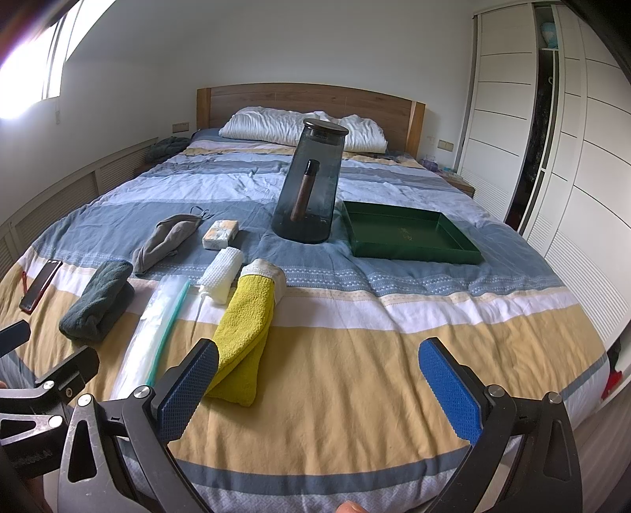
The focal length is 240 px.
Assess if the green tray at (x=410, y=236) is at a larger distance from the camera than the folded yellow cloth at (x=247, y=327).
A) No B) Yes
B
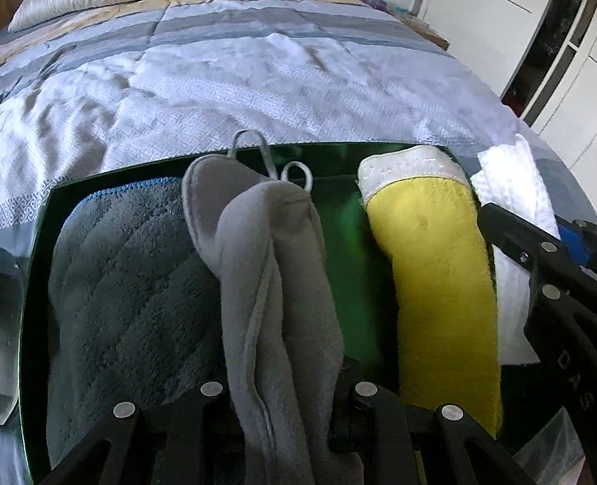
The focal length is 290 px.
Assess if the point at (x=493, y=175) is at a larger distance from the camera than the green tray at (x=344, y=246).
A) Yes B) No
B
